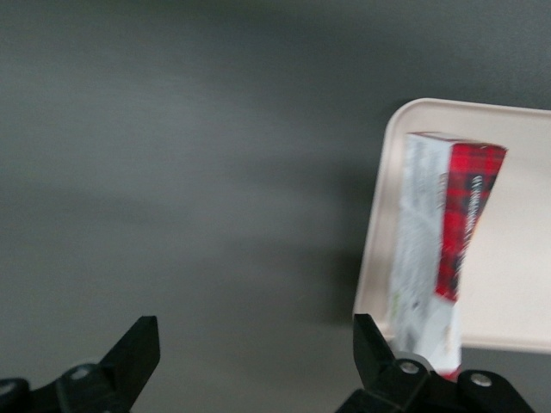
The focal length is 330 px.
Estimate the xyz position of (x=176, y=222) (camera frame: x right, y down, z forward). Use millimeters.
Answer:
(-107, 12, 354)

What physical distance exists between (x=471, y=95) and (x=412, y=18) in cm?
9.2

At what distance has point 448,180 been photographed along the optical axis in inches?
9.45

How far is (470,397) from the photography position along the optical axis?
0.09 meters

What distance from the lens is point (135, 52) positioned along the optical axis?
307 millimetres

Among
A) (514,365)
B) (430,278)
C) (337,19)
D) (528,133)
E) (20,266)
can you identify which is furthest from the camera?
(514,365)

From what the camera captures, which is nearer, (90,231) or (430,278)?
(430,278)

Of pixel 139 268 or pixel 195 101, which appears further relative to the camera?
pixel 139 268

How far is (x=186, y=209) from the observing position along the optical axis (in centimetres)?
35.0

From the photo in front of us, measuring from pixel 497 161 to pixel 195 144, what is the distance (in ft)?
0.84

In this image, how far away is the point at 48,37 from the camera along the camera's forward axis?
0.30m

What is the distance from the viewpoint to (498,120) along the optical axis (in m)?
0.32

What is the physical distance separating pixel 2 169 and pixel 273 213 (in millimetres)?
279

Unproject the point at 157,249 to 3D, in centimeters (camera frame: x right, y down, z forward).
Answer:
(-13.0, 4.1, 36.2)

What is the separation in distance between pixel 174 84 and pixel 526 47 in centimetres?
32.9

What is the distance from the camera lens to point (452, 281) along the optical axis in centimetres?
24.9

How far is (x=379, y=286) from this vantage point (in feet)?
1.22

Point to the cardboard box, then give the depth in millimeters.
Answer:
(443, 258), 253 millimeters
